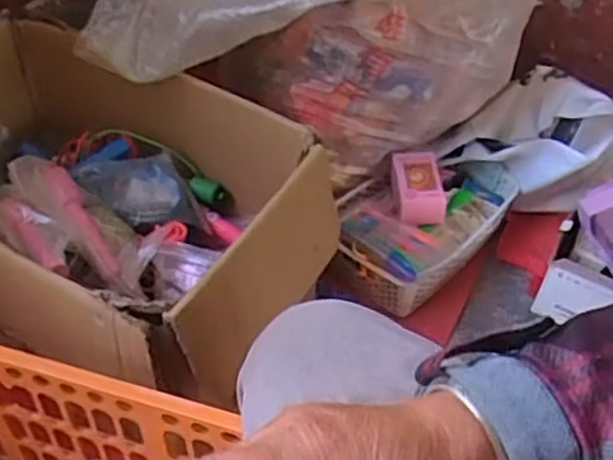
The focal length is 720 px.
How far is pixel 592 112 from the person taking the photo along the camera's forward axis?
40.41 inches

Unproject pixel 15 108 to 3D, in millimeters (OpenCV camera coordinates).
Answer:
(-451, -189, 1113)

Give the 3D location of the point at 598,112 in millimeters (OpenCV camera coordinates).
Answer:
(413, -167, 1017)

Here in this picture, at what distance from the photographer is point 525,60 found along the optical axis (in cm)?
124.2

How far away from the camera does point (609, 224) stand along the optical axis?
1.004 m

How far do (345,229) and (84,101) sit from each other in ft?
1.527

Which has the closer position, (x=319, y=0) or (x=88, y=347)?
(x=88, y=347)

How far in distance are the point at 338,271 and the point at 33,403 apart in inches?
18.66

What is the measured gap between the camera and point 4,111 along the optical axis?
1.098 m

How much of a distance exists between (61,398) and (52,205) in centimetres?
25.8

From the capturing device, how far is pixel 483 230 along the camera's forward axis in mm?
1057

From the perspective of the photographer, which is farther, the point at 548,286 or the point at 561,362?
the point at 548,286

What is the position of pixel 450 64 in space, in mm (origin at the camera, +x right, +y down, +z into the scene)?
(188, -217, 935)

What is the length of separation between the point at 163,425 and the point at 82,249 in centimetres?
28.4

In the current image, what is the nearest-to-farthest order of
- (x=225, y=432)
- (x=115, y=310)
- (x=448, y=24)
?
(x=225, y=432) → (x=115, y=310) → (x=448, y=24)

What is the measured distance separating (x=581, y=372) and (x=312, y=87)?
30.00 inches

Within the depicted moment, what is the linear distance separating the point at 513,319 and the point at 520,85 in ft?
1.235

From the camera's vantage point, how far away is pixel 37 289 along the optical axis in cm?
70.3

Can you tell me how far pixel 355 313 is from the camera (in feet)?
1.711

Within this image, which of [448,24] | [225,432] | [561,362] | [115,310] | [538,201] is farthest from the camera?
[538,201]

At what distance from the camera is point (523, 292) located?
109.7 centimetres

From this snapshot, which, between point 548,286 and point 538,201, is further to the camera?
point 538,201

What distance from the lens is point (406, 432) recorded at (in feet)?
0.865
